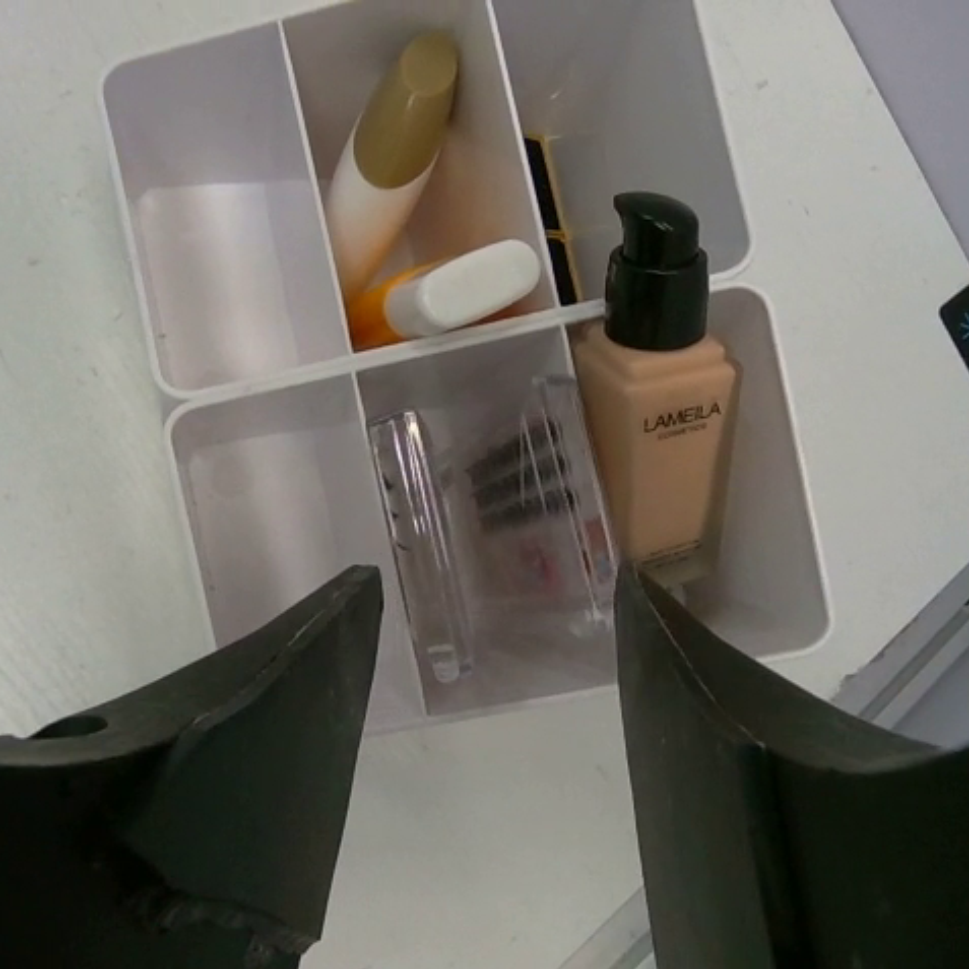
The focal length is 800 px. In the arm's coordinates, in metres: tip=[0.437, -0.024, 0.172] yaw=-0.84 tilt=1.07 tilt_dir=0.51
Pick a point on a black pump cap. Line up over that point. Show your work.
Black pump cap: at (657, 301)
Going straight down, the gripper lands at: (412, 592)
Offset right in the picture ~ 0.038 m
Offset up in the picture ~ 0.064 m
Picture right, in the arm's axes = (cos(yaw), sin(yaw)) = (cos(-0.84), sin(-0.84)) = (0.667, -0.745)
Picture up, in the arm's axes = (-sin(yaw), cos(yaw)) = (0.745, 0.667)
Move = offset right * picture right + offset up * picture up = 0.038 * (0.667, -0.745) + 0.064 * (0.745, 0.667) = (0.073, 0.014) m
Target = tip + move = (0.437, -0.024) + (0.073, 0.014) = (0.510, -0.010) m
Distance to move = sqrt(0.073**2 + 0.014**2) = 0.074 m
Lined up before the move (within 0.02 m)? 0.074 >= 0.02, so no
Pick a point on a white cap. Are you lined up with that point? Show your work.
White cap: at (437, 295)
Going straight down, the gripper lands at: (412, 592)
Offset right in the picture ~ -0.004 m
Offset up in the picture ~ 0.068 m
Picture right, in the arm's axes = (cos(yaw), sin(yaw)) = (cos(-0.84), sin(-0.84)) = (0.667, -0.745)
Picture up, in the arm's axes = (-sin(yaw), cos(yaw)) = (0.745, 0.667)
Move = offset right * picture right + offset up * picture up = -0.004 * (0.667, -0.745) + 0.068 * (0.745, 0.667) = (0.048, 0.048) m
Target = tip + move = (0.437, -0.024) + (0.048, 0.048) = (0.485, 0.024) m
Distance to move = sqrt(0.048**2 + 0.048**2) = 0.068 m
Lined up (within 0.02 m)? 0.068 >= 0.02, so no
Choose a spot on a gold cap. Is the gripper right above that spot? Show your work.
Gold cap: at (391, 133)
Going straight down, the gripper lands at: (412, 592)
Offset right in the picture ~ -0.012 m
Offset up in the picture ~ 0.122 m
Picture right, in the arm's axes = (cos(yaw), sin(yaw)) = (cos(-0.84), sin(-0.84)) = (0.667, -0.745)
Picture up, in the arm's axes = (-sin(yaw), cos(yaw)) = (0.745, 0.667)
Move = offset right * picture right + offset up * picture up = -0.012 * (0.667, -0.745) + 0.122 * (0.745, 0.667) = (0.083, 0.090) m
Target = tip + move = (0.437, -0.024) + (0.083, 0.090) = (0.520, 0.066) m
Distance to move = sqrt(0.083**2 + 0.090**2) = 0.122 m
Lined up (within 0.02 m)? 0.122 >= 0.02, so no
